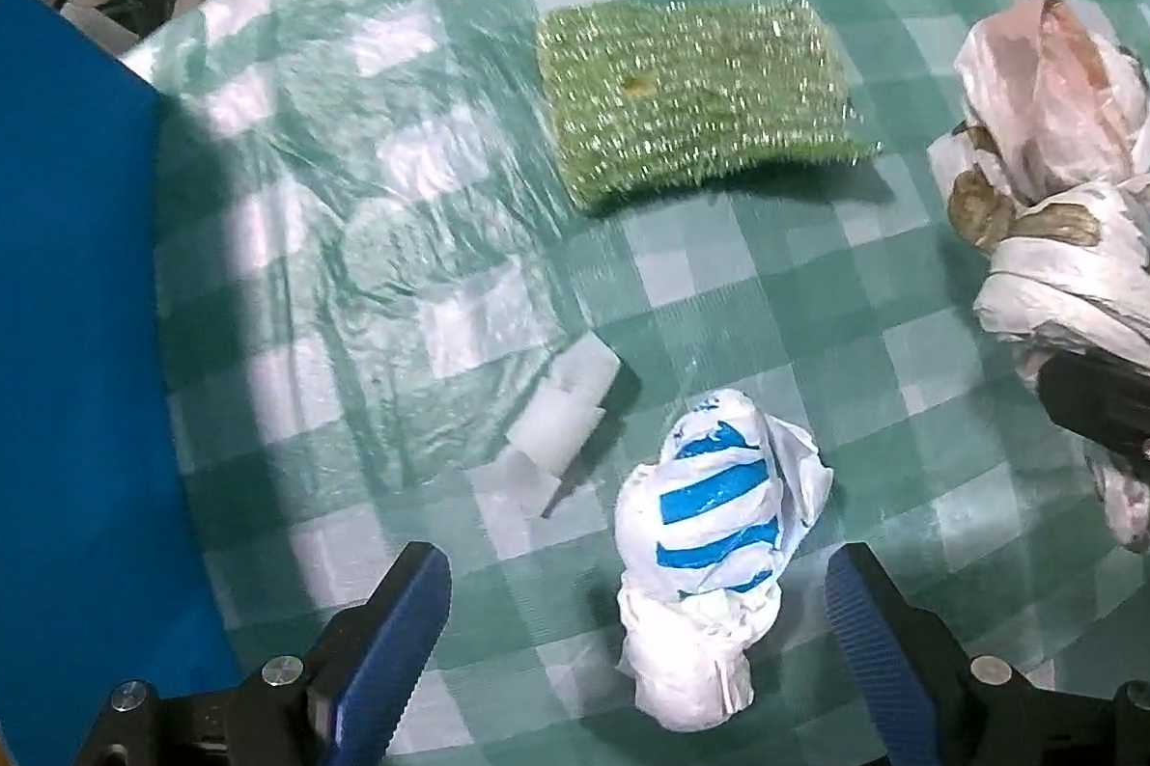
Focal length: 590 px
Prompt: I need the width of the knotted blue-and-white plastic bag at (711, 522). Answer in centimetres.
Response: That'd be about 4.4 centimeters.

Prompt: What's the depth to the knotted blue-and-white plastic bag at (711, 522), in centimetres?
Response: 13.2 centimeters or so.

